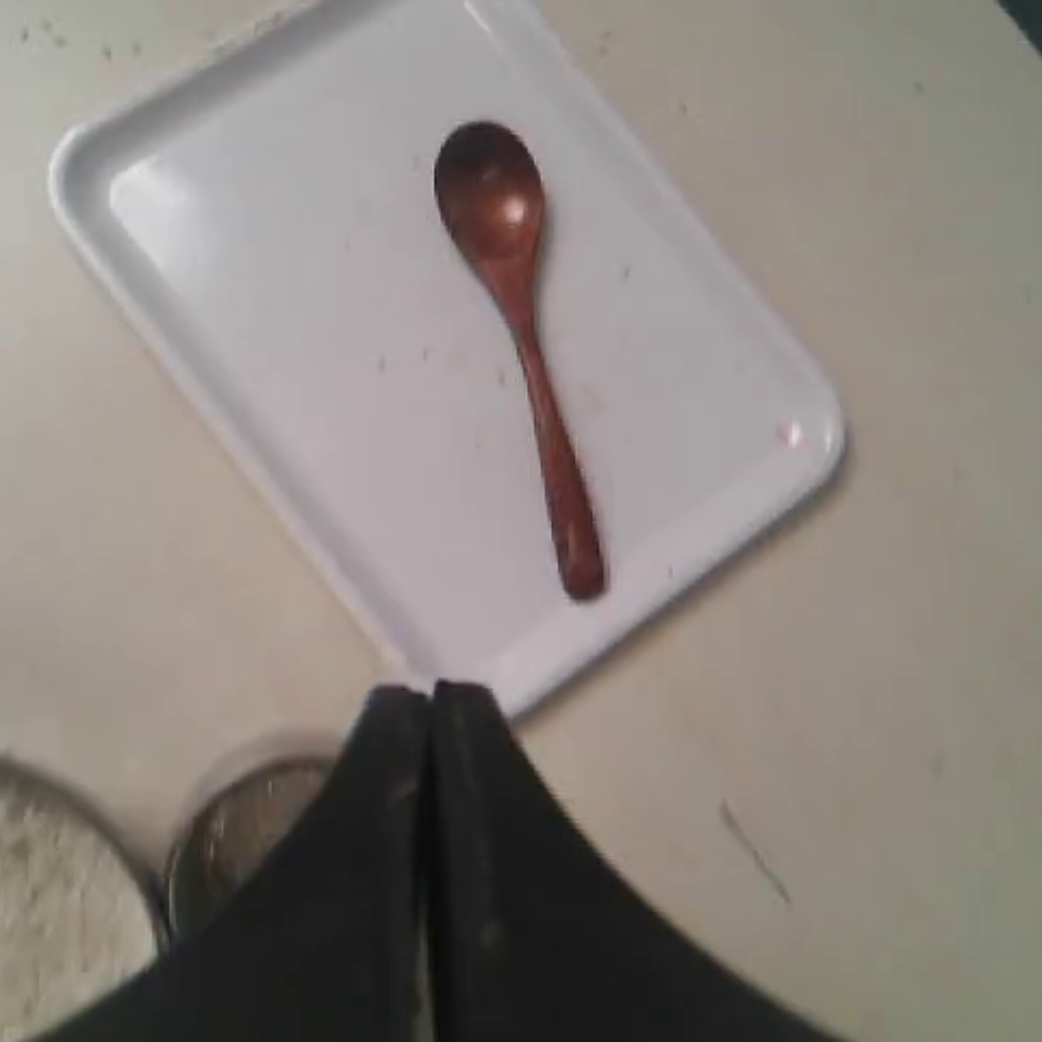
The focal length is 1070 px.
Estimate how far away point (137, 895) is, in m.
0.30
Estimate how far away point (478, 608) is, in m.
0.37
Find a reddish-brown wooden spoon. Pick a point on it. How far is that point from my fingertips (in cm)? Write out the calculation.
Where the fingertips would meet: pixel (432, 765), depth ≈ 12.0 cm
Reddish-brown wooden spoon: pixel (526, 350), depth ≈ 38.2 cm
Forward = object depth - fingertip depth = 38.2 - 12.0 = 26.2 cm
Right of the fingertips ≈ 3.3 cm
Down from the fingertips ≈ -7.9 cm
Straight-line distance = √(forward² + right² + down²) = √(26.2² + 3.3² + (-7.9)²) = 27.6 cm
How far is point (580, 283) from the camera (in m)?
0.40
